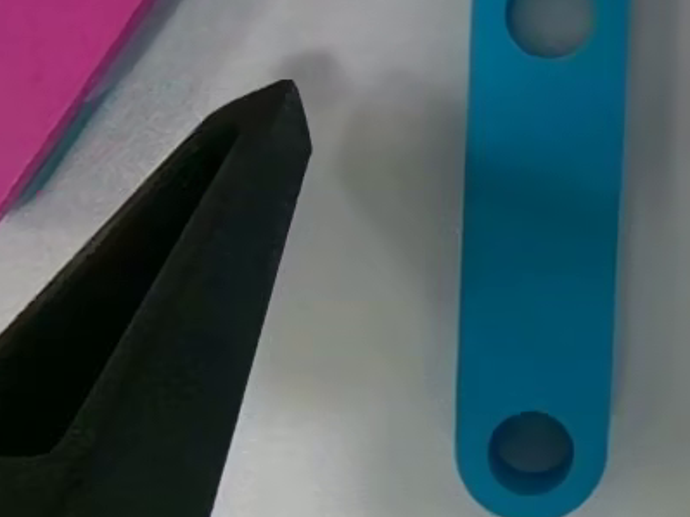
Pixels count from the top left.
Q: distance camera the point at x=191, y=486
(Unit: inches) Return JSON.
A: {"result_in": 4}
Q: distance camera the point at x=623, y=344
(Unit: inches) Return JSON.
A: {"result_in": 5}
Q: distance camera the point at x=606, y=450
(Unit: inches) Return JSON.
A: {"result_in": 5}
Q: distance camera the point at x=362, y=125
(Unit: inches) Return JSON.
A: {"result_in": 6}
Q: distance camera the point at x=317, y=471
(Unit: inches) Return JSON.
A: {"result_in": 6}
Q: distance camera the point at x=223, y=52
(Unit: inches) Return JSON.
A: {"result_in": 6}
